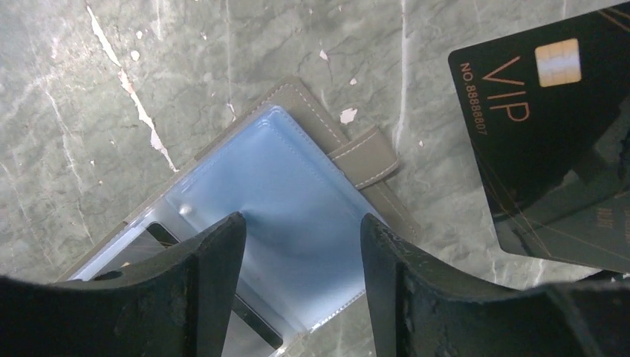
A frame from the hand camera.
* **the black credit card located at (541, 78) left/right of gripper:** Right
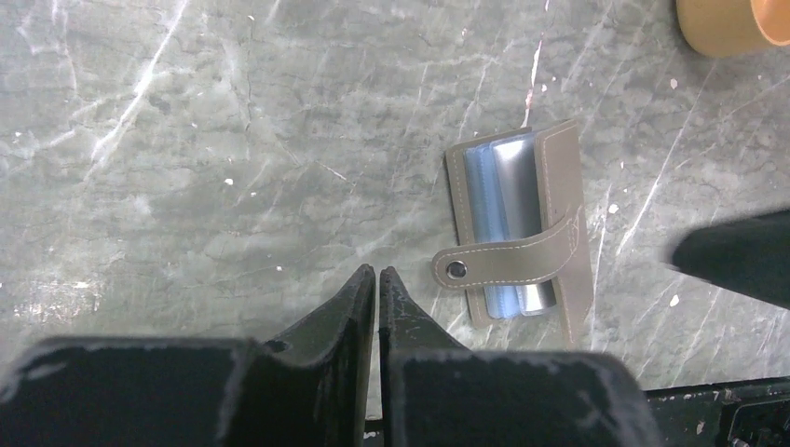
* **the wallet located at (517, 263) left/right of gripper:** Right
